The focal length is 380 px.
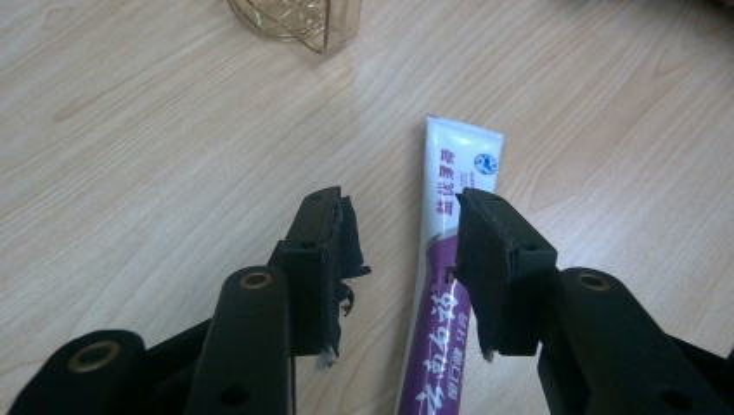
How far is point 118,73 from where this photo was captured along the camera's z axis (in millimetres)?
220

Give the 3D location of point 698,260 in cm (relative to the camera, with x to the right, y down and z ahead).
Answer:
(18.6, 2.9, 21.0)

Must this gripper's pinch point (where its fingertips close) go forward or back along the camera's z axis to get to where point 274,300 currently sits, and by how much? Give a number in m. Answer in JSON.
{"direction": "back", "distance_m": 0.046}

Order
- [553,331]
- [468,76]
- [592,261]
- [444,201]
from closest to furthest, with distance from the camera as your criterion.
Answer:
1. [553,331]
2. [444,201]
3. [592,261]
4. [468,76]

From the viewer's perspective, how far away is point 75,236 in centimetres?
19.7

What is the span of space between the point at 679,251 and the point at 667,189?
3.7 centimetres

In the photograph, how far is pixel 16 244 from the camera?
194mm

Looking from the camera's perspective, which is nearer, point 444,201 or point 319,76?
point 444,201

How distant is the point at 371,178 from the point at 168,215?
11.2 cm

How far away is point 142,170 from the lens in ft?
0.68

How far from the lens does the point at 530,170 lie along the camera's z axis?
0.22 meters

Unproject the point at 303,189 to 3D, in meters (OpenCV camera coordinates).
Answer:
(-0.035, -0.010, 0.209)

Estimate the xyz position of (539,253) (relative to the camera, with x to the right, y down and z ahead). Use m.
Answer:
(0.033, 0.009, 0.072)

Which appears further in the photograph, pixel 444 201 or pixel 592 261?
pixel 592 261

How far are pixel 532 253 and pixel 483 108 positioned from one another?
0.17 metres

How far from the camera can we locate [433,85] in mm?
229

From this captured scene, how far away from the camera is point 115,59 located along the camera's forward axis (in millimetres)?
222

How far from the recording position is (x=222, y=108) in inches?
8.59

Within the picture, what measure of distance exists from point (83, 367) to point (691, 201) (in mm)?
285

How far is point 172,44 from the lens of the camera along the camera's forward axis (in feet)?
0.74

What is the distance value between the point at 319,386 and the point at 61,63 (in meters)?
0.24

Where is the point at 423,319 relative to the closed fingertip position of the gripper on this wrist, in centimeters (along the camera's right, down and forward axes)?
(1.6, 4.9, 6.1)

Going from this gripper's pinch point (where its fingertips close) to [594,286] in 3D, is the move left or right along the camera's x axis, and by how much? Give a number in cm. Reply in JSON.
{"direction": "right", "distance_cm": 3.2}

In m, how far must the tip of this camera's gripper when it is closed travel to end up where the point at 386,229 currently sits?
0.09

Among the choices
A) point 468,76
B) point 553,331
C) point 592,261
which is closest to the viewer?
point 553,331

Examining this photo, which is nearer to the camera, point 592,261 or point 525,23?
point 592,261

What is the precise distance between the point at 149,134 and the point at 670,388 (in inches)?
9.45
